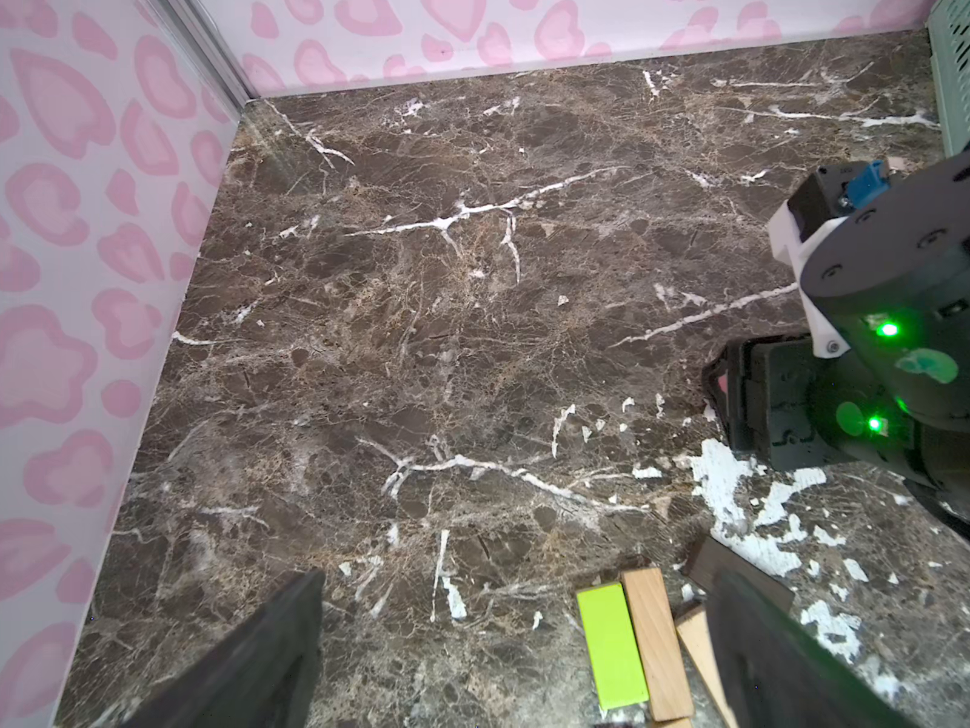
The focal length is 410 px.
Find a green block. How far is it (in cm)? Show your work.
Position in the image: (618, 673)
Opposite edges: (589, 652), (635, 641)
Size in pixels = sqrt((635 - 589)^2 + (652 - 641)^2) = 47 px
Real size: about 3.0 cm
Depth = focal length * real size / size in pixels = 410 * 3.0 / 47 = 26.2 cm
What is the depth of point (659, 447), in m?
0.31
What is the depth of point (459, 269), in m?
0.38
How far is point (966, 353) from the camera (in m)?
0.11
